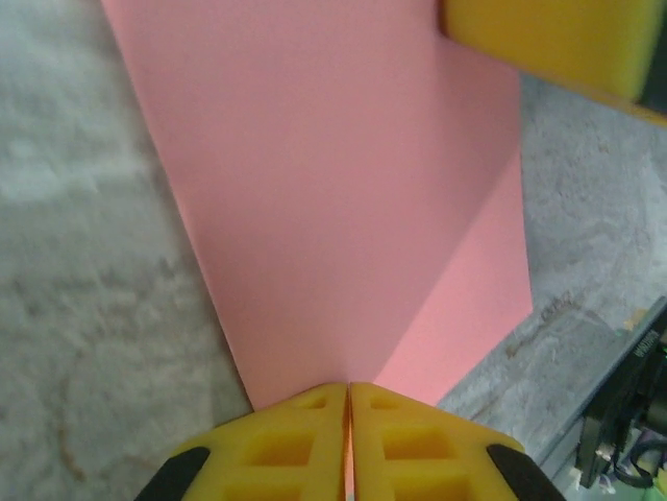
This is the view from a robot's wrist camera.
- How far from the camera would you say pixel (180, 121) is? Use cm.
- 5.6 cm.
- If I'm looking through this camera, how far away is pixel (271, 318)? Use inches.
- 2.9 in.
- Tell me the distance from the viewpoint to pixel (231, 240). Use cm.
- 6.5 cm.
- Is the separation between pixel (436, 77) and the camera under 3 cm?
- No.
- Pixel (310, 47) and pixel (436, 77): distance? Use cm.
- 3.3 cm.
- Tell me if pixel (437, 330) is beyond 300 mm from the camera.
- No.
